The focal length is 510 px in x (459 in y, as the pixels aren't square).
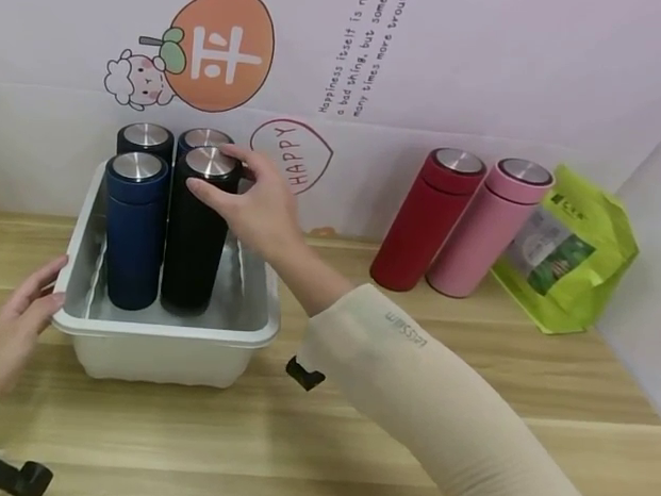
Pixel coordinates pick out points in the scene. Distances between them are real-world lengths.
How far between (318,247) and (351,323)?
0.401 meters

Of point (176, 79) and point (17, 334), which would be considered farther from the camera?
point (176, 79)

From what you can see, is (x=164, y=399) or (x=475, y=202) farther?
(x=475, y=202)

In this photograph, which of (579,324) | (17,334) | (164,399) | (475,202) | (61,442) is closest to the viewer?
(17,334)

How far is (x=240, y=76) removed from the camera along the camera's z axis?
57.9 centimetres

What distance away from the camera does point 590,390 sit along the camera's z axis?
27.82 inches

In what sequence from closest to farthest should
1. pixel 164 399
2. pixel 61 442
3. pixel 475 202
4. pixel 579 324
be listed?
pixel 61 442 < pixel 164 399 < pixel 475 202 < pixel 579 324

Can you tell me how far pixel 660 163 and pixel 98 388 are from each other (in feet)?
2.491

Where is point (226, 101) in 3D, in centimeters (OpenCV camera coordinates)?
(-12.4, -20.0, 60.1)

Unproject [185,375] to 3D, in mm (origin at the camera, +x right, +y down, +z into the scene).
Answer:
(-153, 153, 539)

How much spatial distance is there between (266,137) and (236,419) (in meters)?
0.378

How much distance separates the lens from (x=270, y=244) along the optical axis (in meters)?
0.426

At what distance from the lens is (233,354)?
1.725ft

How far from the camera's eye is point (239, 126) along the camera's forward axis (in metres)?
0.635

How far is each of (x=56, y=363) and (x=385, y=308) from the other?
1.237 ft

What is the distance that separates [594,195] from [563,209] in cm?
3.9

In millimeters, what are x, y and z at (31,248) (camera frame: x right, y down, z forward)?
(-411, 6, 637)

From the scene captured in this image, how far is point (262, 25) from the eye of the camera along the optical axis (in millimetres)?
536

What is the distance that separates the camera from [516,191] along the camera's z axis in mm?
650

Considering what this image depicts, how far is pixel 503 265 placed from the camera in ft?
2.683

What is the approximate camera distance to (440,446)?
1.238 feet

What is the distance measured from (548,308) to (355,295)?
446 millimetres
